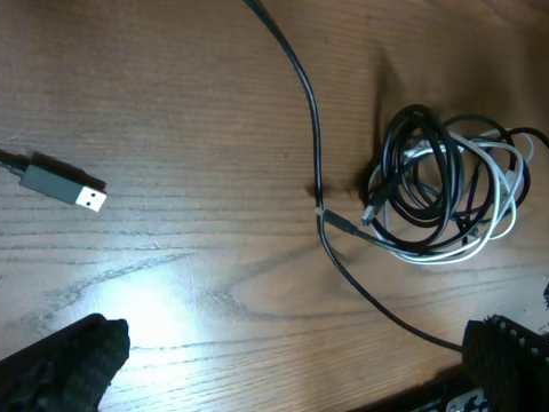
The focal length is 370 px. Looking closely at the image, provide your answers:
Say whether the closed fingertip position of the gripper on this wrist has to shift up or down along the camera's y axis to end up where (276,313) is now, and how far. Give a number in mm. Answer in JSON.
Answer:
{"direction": "down", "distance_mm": 52}

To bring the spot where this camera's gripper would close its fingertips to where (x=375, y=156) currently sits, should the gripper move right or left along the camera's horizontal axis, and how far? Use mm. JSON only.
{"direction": "right", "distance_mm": 77}

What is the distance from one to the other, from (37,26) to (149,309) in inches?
6.80

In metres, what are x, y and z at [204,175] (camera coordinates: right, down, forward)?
(-0.045, -0.019, 0.242)

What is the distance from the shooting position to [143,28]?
0.205 meters

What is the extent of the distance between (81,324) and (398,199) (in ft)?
0.814

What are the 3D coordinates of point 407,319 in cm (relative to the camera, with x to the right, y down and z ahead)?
(13.7, 11.7, 37.3)

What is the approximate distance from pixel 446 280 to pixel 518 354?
0.335m

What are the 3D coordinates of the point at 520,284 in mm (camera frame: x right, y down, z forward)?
(313, 100, 450)

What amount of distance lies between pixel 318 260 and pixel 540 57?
11.69 inches

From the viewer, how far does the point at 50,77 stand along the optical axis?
195 millimetres

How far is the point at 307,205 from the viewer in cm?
28.1

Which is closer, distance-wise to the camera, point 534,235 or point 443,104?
point 443,104

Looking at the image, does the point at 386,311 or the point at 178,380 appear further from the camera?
the point at 386,311

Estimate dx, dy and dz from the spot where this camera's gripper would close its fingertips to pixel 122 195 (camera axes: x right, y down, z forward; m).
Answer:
(-0.094, -0.040, 0.131)

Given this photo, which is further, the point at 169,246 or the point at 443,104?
the point at 443,104

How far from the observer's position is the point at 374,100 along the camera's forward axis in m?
0.279

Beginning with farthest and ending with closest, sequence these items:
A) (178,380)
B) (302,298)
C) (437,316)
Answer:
(437,316), (302,298), (178,380)

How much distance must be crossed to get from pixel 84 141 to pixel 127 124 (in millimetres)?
24

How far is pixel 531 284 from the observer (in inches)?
18.16

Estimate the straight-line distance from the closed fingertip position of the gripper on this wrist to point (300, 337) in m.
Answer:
0.236

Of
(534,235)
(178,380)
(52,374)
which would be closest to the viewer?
(52,374)

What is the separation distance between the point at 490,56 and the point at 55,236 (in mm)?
364

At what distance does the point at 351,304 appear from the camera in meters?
0.332

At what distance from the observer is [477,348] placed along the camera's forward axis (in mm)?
96

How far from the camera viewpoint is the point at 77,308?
23.4cm

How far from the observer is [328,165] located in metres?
0.280
